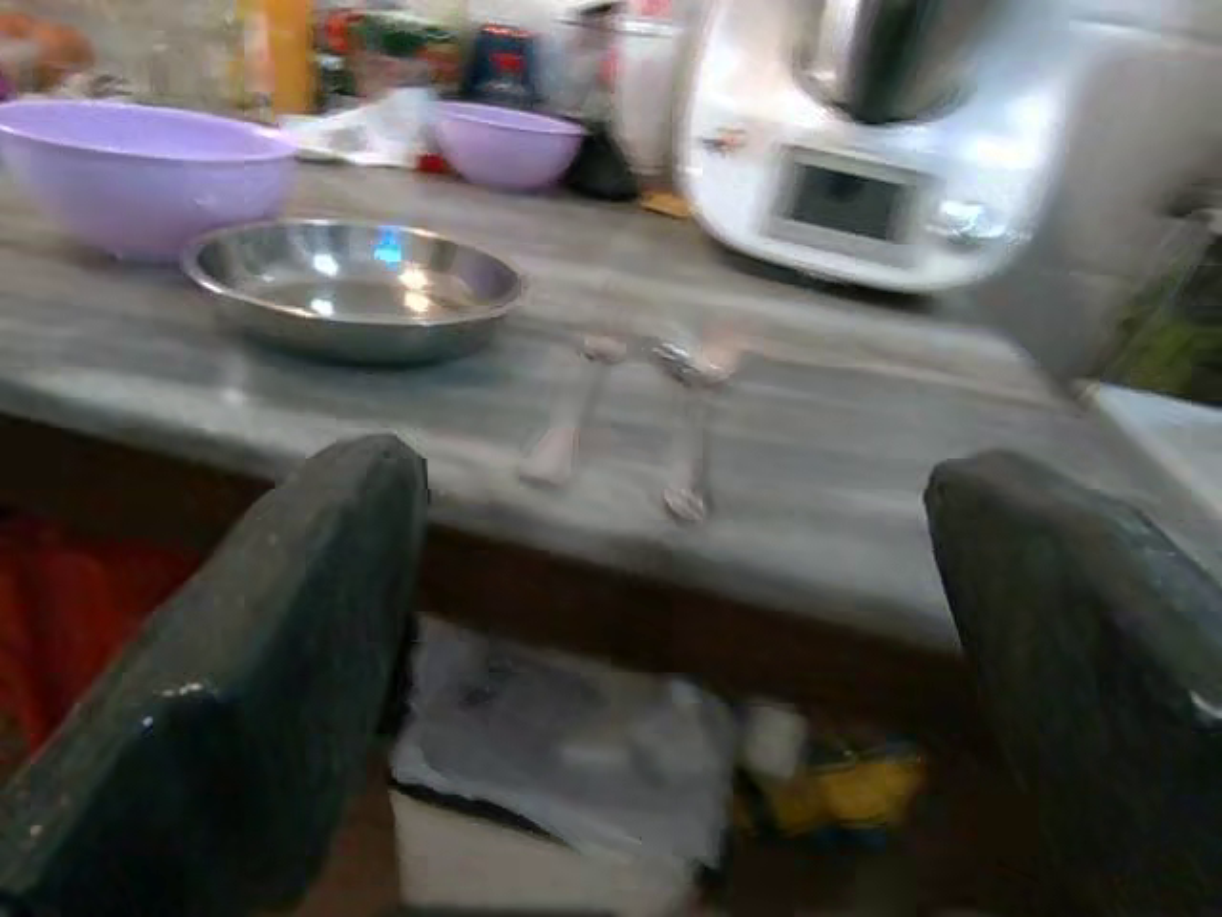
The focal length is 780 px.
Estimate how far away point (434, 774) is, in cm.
75.6
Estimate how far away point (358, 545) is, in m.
0.076
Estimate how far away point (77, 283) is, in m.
0.386
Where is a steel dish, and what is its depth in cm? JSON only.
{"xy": [354, 287], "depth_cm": 41.9}
